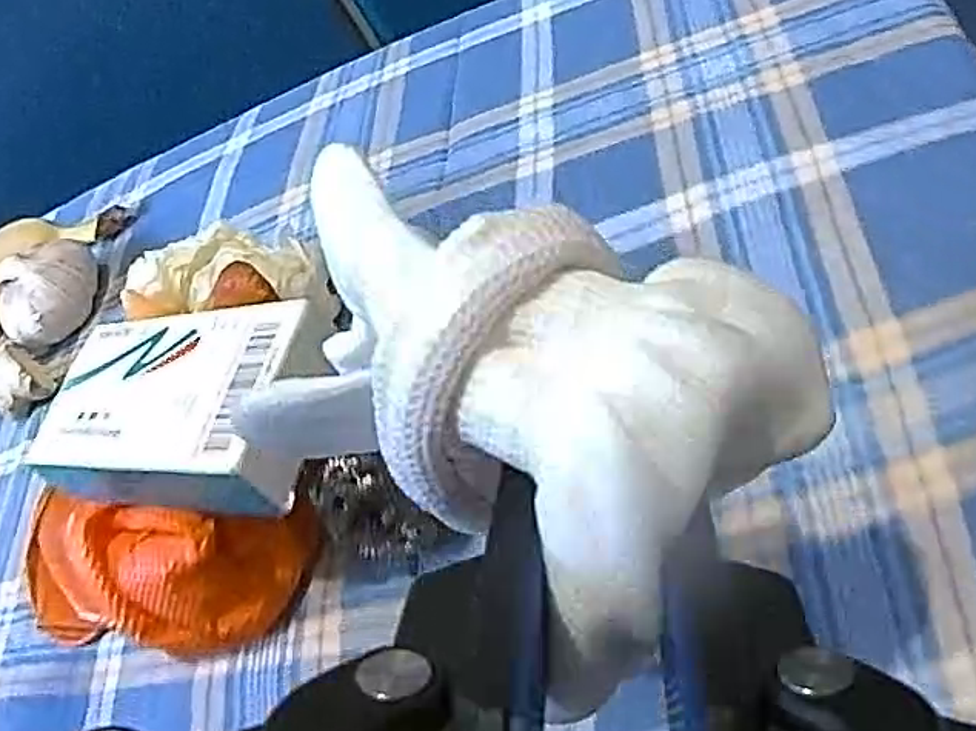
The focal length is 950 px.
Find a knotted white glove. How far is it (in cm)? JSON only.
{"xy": [518, 345], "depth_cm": 11.8}
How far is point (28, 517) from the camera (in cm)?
30.5
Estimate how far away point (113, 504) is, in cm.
22.4
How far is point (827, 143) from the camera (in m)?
0.272
